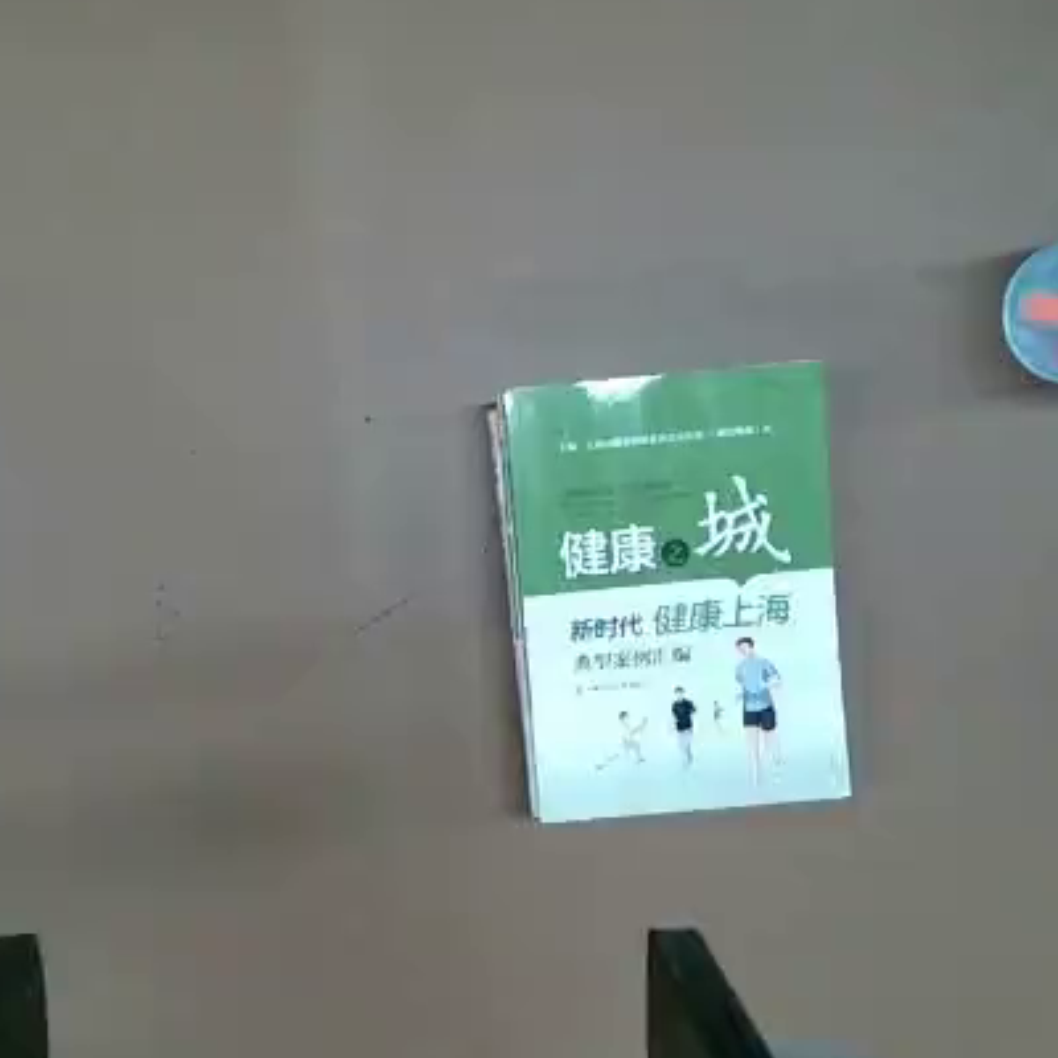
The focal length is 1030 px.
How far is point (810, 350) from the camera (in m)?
0.592
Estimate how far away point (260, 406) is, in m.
0.592
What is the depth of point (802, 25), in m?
0.581
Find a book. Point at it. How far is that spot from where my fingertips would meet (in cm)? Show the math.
Where the fingertips would meet: at (354, 937), depth ≈ 15.6 cm
Book: at (662, 501), depth ≈ 55.4 cm
Forward = object depth − fingertip depth = 55.4 − 15.6 = 39.8 cm
Right of the fingertips ≈ 14.5 cm
Down from the fingertips ≈ -9.6 cm
Straight-line distance = √(forward² + right² + down²) = √(39.8² + 14.5² + (-9.6)²) = 43.4 cm
